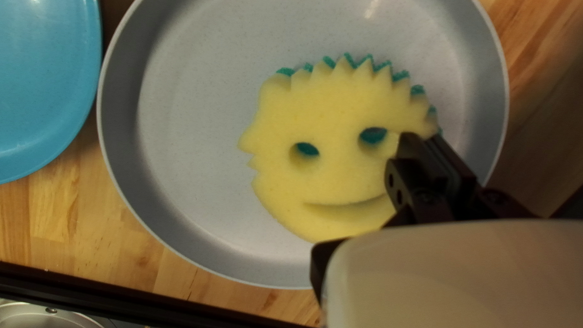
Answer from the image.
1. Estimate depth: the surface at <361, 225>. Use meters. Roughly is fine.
Approximately 0.17 meters.
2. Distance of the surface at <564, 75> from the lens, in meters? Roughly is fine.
It's roughly 0.21 meters from the lens.
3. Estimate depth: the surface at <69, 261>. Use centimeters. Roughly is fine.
28 centimeters, roughly.
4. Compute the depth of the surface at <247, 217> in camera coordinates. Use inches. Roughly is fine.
Roughly 10 inches from the viewpoint.
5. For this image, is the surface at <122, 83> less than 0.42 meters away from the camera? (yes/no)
yes
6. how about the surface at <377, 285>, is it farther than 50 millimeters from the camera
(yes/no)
yes
